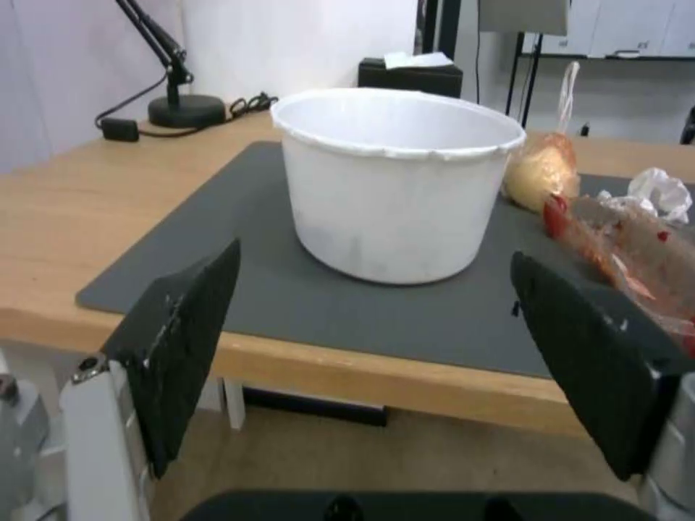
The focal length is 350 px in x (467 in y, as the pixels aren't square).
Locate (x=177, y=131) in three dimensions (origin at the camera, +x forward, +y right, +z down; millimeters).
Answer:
(645, -311, -182)

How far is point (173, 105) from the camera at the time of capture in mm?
682

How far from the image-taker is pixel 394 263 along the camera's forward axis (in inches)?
11.47

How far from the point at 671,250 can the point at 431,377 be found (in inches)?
10.41

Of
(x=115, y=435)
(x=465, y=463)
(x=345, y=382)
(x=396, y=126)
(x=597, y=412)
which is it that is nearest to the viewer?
(x=115, y=435)

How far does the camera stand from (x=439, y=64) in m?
0.680

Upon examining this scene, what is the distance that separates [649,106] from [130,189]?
11.424 feet

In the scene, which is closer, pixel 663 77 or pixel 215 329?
pixel 215 329

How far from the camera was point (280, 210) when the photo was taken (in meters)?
0.409

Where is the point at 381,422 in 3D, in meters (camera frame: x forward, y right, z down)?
(1.173, 0.117, 0.399)

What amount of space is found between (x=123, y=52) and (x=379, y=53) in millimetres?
633

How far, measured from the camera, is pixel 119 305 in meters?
0.271

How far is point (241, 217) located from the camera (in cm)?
39.2

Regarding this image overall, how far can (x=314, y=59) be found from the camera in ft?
2.778

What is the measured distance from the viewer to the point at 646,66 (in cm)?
255.5

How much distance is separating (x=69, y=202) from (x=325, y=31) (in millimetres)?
613

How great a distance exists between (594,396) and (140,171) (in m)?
0.540

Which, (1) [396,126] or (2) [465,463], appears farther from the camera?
(2) [465,463]

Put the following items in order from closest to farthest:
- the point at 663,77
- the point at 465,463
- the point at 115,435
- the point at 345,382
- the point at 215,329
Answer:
the point at 115,435 → the point at 215,329 → the point at 345,382 → the point at 465,463 → the point at 663,77

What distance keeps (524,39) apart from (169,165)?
2614 mm

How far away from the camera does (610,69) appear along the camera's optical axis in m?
2.596

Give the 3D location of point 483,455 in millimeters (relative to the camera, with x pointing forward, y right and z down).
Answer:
(1112, 436, 459)

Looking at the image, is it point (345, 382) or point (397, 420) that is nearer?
point (345, 382)
